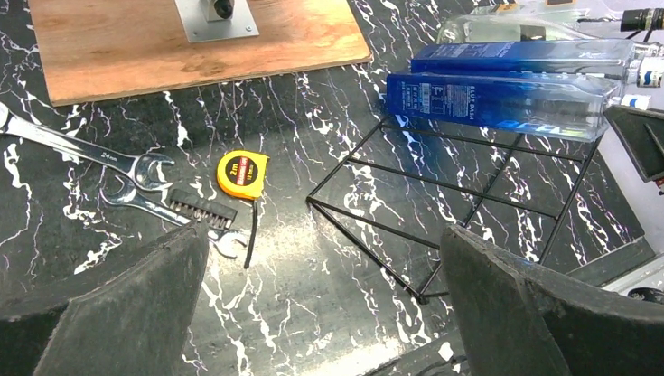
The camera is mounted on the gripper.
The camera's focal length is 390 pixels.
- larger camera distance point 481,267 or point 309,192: point 309,192
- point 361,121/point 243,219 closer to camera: point 243,219
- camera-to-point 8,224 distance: 39.5 cm
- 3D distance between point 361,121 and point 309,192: 14.5 cm
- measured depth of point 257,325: 44.1 cm
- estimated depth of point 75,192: 42.6 cm
